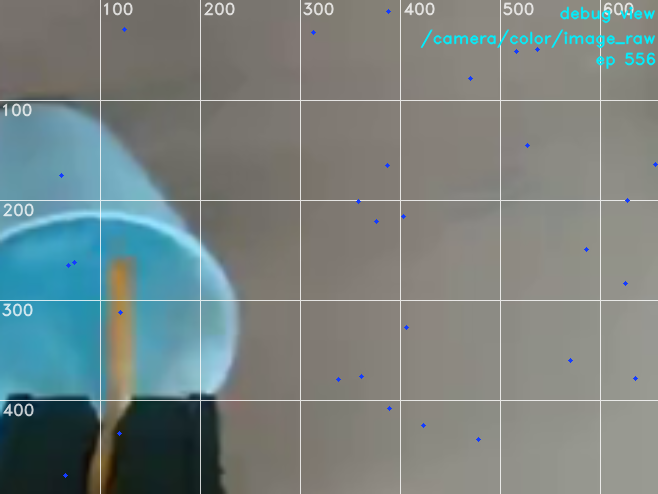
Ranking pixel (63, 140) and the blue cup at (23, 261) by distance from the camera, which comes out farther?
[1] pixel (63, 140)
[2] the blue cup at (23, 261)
2
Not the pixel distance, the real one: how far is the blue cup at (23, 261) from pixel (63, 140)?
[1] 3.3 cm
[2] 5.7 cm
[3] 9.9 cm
2
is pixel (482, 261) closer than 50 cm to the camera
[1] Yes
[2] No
1
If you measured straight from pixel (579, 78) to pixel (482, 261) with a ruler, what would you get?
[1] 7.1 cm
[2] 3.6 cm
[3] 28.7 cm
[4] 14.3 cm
1
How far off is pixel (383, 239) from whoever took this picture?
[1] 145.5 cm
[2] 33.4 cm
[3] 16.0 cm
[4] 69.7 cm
2
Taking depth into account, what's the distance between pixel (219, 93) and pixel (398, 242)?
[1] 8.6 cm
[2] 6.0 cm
1
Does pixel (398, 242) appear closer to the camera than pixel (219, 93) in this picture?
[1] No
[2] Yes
1
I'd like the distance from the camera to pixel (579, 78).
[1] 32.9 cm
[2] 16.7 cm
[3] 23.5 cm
1
